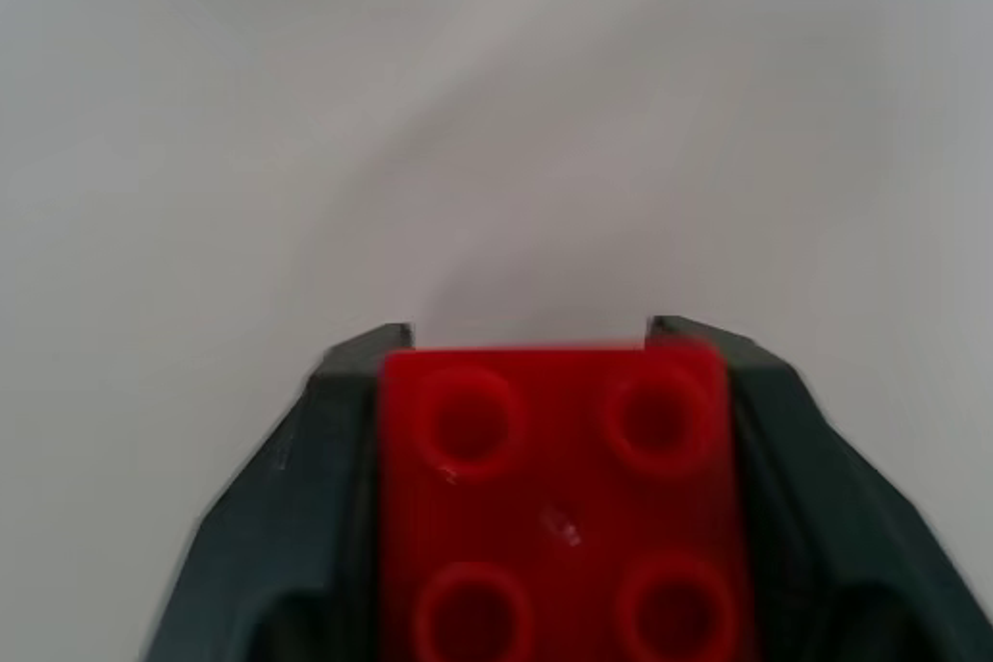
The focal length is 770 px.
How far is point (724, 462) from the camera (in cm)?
6.6
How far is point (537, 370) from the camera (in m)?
0.07
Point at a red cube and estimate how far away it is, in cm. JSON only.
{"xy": [566, 568], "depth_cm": 6.3}
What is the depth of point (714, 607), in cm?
6.2
